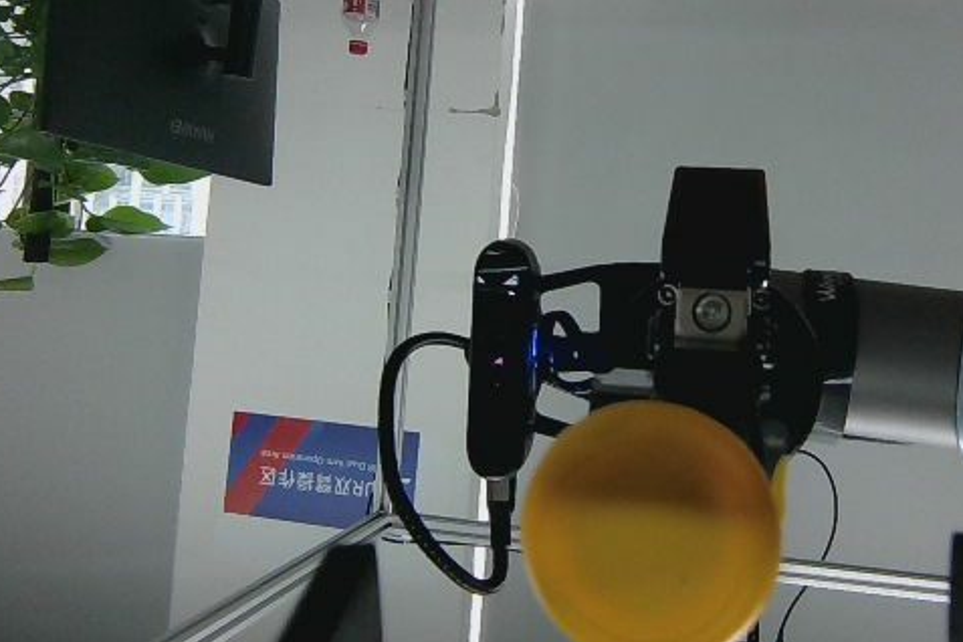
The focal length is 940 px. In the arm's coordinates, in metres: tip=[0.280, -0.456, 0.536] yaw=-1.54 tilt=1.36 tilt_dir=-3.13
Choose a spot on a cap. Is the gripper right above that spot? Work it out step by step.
Cap: pixel (649, 538)
Spot straight below the gripper: (668, 437)
Gap right in the image ≈ -0.002 m
Gap up in the image ≈ 0.007 m, ignoring height (the point only appears below the landing spot because of the viewpoint)
Image right, in the arm's axes = (cos(yaw), sin(yaw)) = (cos(-1.54), sin(-1.54)) = (0.031, -1.000)
Image up, in the arm's axes = (-sin(yaw), cos(yaw)) = (1.000, 0.031)
Move = gap right × image right + gap up × image up = -0.002 × (0.031, -1.000) + 0.007 × (1.000, 0.031) = (0.007, 0.002) m
Goal = tip + move = (0.280, -0.456) + (0.007, 0.002) = (0.287, -0.454) m
Length of the move = √(0.007² + 0.002²) = 0.007 m
Lined up (within 0.02 m)? 0.007 < 0.02, so yes
